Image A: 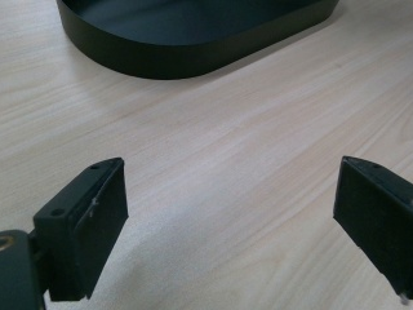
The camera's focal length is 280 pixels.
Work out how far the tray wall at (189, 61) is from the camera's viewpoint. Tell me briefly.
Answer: Somewhere near 19 centimetres.
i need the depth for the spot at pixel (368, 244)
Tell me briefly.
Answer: The spot at pixel (368, 244) sits about 8 centimetres away.
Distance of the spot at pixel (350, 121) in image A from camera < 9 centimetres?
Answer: Nope
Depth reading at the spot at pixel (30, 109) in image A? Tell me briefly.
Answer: It's 17 centimetres away.
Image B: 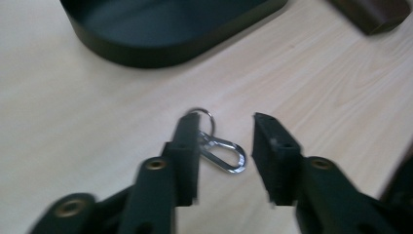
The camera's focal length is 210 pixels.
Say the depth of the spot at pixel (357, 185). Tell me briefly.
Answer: Depth: 18 centimetres.
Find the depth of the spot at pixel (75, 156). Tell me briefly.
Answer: Somewhere near 15 centimetres.
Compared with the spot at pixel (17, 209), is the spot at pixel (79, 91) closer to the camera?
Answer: Nope
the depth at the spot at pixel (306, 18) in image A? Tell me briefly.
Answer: Around 25 centimetres.
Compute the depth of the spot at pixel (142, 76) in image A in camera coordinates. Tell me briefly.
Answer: The depth is 19 centimetres.
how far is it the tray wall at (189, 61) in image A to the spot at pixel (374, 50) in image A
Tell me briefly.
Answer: Best guess: 19 centimetres.
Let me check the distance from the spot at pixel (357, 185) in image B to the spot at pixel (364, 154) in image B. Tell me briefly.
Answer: Straight line: 3 centimetres.
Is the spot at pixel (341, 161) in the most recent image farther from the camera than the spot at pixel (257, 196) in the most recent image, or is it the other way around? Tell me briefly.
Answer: The spot at pixel (341, 161) in the most recent image is the more distant one.
